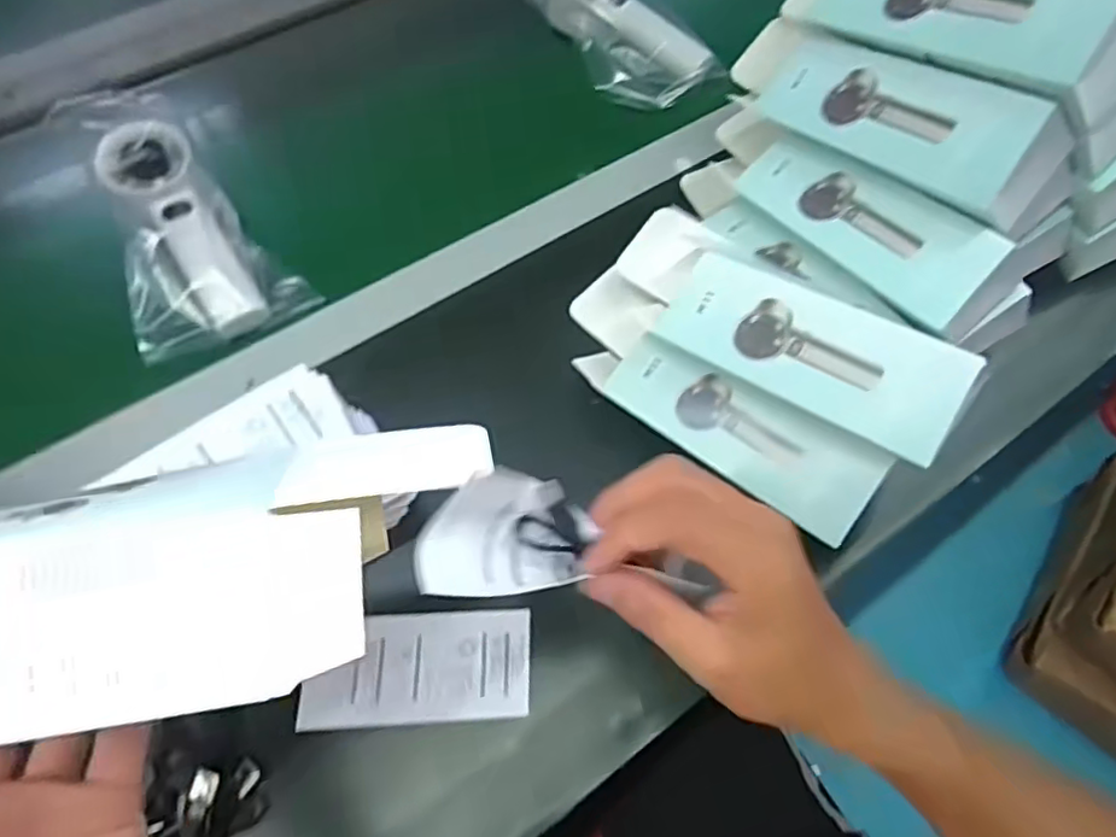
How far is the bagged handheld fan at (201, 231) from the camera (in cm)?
47.6
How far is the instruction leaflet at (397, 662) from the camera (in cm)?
38.3
